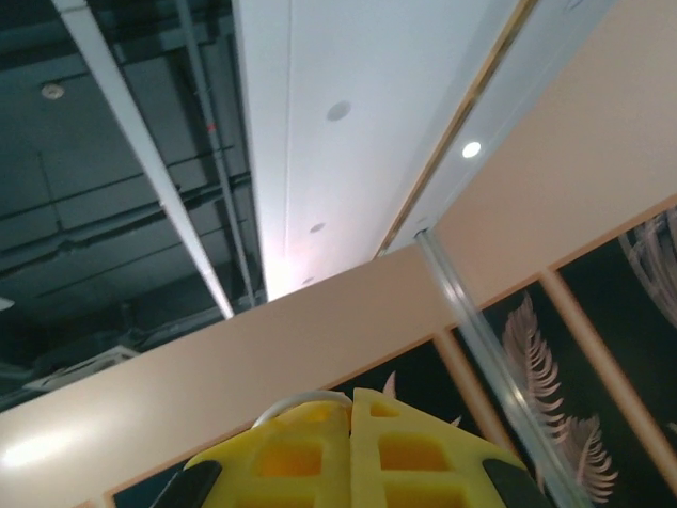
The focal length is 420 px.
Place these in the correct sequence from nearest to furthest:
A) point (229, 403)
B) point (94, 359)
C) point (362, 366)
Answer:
point (229, 403)
point (362, 366)
point (94, 359)

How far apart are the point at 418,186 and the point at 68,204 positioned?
282.4 centimetres

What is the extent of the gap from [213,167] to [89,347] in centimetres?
225.5

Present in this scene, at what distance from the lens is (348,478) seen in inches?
2.38

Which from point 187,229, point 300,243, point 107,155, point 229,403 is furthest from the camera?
point 300,243

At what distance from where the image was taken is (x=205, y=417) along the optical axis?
0.770 meters

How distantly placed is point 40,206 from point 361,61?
255.2 cm

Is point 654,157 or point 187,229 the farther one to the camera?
point 187,229

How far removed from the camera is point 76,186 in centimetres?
303.6

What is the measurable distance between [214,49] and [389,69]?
1.174 metres

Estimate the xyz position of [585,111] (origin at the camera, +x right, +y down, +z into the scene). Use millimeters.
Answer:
(302, -174, 512)

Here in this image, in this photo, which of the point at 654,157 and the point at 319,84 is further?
the point at 319,84

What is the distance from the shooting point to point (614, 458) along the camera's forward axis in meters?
0.677

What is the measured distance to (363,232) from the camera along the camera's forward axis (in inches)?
167.51

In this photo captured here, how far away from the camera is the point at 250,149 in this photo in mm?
2251

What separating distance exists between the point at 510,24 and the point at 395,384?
7.411 feet

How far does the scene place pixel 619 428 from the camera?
641mm

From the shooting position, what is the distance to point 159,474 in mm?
728

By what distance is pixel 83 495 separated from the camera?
27.59 inches

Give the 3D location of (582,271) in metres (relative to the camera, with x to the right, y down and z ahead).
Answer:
(0.352, 0.025, 0.603)

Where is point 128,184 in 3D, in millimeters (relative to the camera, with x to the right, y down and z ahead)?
(-1641, -546, 3289)

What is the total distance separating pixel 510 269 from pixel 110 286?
4593 mm

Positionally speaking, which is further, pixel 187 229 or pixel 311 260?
pixel 311 260
